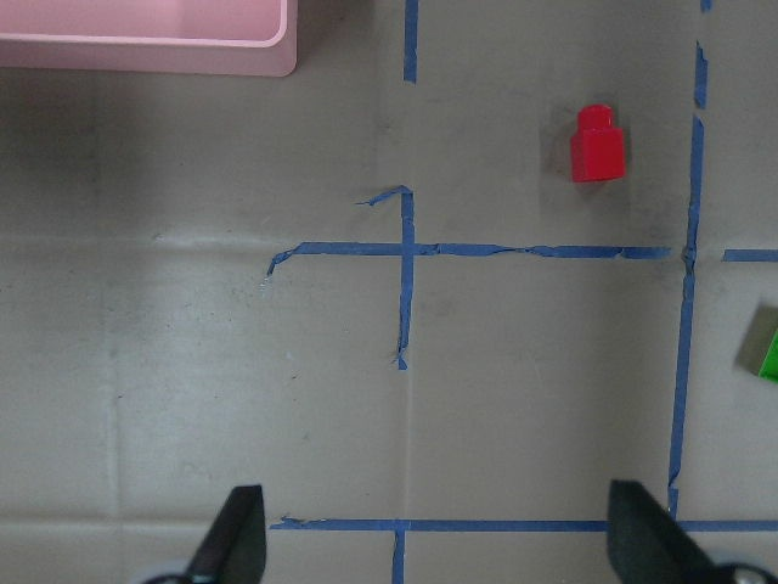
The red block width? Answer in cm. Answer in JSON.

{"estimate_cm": 4.0}

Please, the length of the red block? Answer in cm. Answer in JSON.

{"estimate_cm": 6.0}

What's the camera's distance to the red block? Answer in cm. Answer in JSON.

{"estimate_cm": 43.5}

